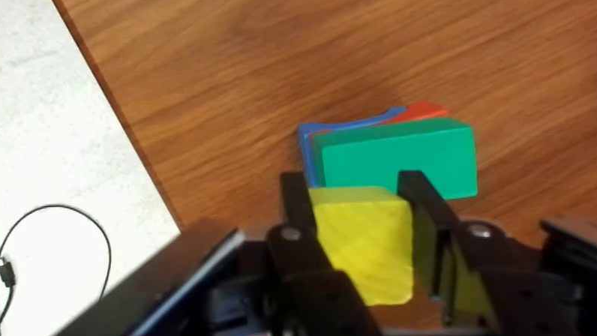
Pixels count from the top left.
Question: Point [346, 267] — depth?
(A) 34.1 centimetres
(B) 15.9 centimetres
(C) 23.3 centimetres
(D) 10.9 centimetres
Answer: (B)

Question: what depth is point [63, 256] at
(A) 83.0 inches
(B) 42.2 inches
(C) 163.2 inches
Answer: (B)

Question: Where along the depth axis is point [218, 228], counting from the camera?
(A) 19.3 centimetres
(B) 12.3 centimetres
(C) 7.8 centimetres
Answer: (B)

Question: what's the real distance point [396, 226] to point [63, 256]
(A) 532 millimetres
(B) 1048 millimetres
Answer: (B)

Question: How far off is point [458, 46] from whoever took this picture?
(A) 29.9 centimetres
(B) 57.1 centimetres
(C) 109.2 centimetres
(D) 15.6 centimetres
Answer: (A)

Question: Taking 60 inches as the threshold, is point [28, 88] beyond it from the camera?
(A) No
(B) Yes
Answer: (A)

